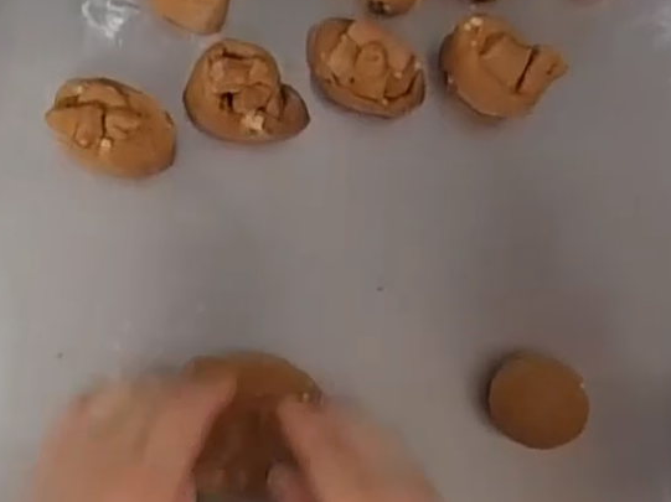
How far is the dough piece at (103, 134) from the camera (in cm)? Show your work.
Opposite edges: (47, 125), (174, 125)
True size ≈ 6.8 cm
Size in the image = 174 - 47 = 127 px
Focal length ≈ 830 px
Depth = focal length × true size / size in the image = 830 × 6.8 / 127 = 44.4 cm
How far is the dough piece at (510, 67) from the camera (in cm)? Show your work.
Opposite edges: (442, 42), (542, 95)
True size ≈ 6.4 cm
Size in the image = √((542 - 442)² + (95 - 42)²) = 113 px
Depth = focal length × true size / size in the image = 830 × 6.4 / 113 = 47.0 cm
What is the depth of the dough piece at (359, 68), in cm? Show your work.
Opposite edges: (308, 68), (423, 68)
True size ≈ 6.4 cm
Size in the image = 423 - 308 = 115 px
Depth = focal length × true size / size in the image = 830 × 6.4 / 115 = 46.2 cm
